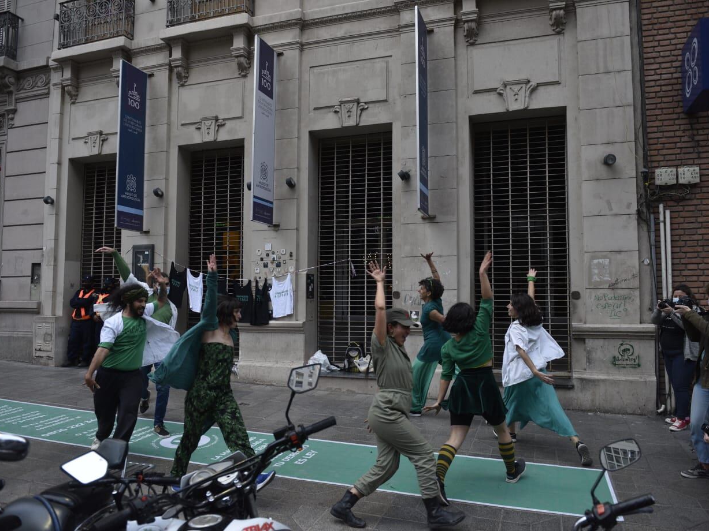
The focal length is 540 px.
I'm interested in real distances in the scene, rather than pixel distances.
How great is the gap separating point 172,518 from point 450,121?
28.4ft

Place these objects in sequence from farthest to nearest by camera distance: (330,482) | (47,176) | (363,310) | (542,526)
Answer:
(47,176)
(363,310)
(330,482)
(542,526)

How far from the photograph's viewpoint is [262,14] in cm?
1167

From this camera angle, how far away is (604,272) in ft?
29.0

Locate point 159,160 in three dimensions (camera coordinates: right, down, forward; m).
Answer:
(-4.38, -2.36, 12.28)

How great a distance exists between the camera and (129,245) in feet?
40.6

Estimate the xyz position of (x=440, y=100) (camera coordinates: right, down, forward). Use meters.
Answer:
(1.61, -3.11, 10.16)

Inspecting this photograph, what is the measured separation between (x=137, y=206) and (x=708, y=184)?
36.0 ft

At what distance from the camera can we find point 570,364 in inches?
371

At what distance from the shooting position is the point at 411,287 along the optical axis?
10.1 metres

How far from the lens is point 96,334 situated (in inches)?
500

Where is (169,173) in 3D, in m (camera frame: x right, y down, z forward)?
(-4.16, -2.08, 12.30)

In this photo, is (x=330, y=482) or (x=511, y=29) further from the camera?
(x=511, y=29)

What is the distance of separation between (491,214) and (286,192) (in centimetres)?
409

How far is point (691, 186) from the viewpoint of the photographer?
8.64 metres

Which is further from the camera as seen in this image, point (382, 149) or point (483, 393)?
point (382, 149)

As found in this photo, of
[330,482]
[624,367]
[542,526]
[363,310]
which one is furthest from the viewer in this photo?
[363,310]

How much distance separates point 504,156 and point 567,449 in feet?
18.7

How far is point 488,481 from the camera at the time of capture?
5.56 metres

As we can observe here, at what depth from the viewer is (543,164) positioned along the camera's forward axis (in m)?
10.0

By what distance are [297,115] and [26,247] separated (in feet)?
26.1

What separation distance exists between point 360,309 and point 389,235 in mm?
1604

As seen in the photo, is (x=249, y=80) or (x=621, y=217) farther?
(x=249, y=80)
